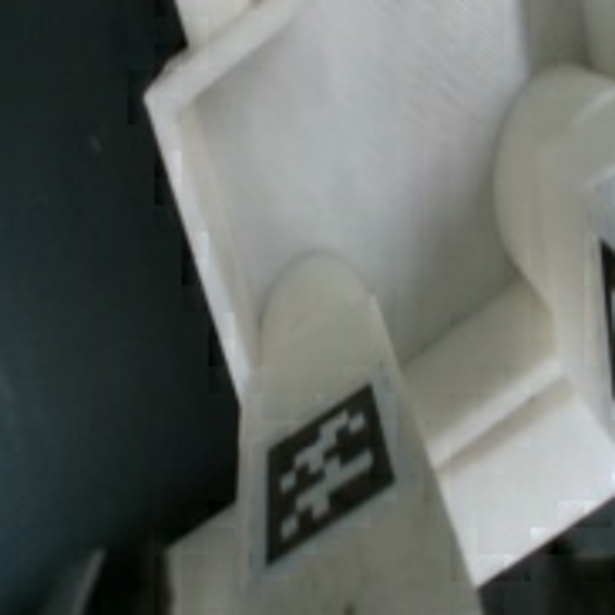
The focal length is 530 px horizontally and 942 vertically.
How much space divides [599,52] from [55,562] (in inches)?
6.50

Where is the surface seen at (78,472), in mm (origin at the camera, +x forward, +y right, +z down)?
(150, -64, 26)

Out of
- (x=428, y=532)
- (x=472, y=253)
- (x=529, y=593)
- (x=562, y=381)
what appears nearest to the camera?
(x=428, y=532)

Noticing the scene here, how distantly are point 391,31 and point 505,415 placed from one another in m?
0.059

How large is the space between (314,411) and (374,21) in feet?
0.201

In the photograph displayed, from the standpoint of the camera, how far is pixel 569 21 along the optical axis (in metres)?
0.133

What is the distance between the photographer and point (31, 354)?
0.466 feet

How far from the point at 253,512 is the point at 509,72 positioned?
0.093 meters

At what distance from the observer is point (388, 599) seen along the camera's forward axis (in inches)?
2.64

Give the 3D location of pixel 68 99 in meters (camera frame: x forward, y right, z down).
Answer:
(0.130, -0.057, -0.028)

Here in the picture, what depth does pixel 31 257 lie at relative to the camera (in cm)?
13.7

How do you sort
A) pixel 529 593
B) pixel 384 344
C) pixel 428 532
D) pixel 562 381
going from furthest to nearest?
pixel 529 593 > pixel 562 381 > pixel 384 344 > pixel 428 532

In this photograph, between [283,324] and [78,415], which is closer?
[283,324]

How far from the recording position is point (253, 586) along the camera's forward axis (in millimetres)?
78

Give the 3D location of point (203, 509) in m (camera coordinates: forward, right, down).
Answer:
(0.156, -0.030, 0.033)

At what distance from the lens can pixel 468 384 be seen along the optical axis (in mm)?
132

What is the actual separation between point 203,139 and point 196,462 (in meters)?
0.053

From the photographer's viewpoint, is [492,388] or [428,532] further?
[492,388]

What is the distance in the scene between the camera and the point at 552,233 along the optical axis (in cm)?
11.2

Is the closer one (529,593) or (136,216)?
(136,216)

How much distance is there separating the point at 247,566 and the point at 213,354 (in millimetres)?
69

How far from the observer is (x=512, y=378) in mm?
126

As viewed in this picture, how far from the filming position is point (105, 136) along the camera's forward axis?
0.433ft
